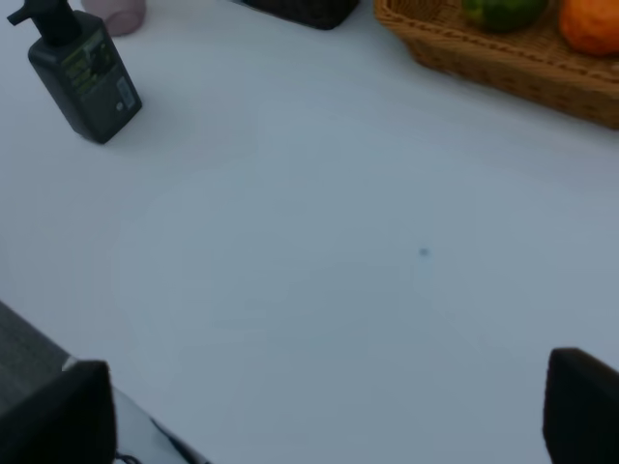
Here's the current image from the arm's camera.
The tan basket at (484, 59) relative to the end effector axis, up/down, as seen from the wrist camera? Use centimeters.
up: 2.4

Must the jaws be moved left so they line up with the tan basket?
No

From where this photo was taken, how far away is the tan basket? Use centimeters. Digits only.
48.4

